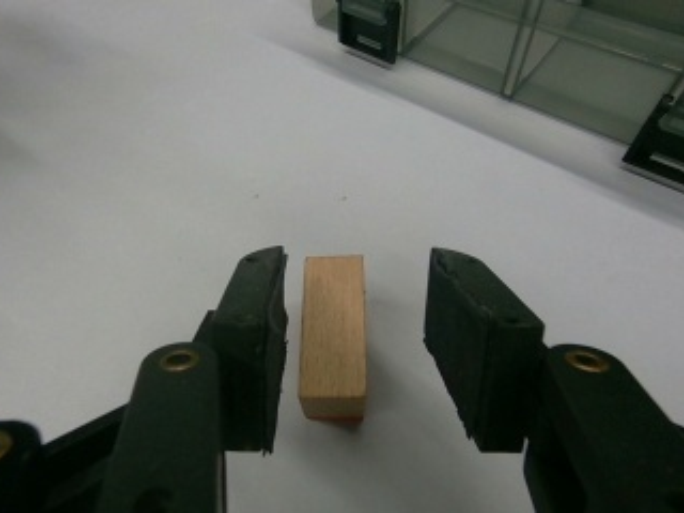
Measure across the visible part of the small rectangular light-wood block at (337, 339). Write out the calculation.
Actual span ≈ 1.3 cm
Edges: (302, 339), (366, 339)
Span in the image = 366 − 302 = 64 px
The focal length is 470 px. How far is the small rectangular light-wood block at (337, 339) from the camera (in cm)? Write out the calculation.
Distance from the camera = focal length × actual span ÷ span in the image = 470 × 1.3 ÷ 64 = 9.5 cm
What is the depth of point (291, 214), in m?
0.157
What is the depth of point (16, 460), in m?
0.050
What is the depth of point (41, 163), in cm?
18.1
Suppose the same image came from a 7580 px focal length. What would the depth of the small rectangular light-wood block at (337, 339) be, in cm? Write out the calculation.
Distance from the camera = focal length × actual span ÷ span in the image = 7580 × 1.3 ÷ 64 = 154.0 cm
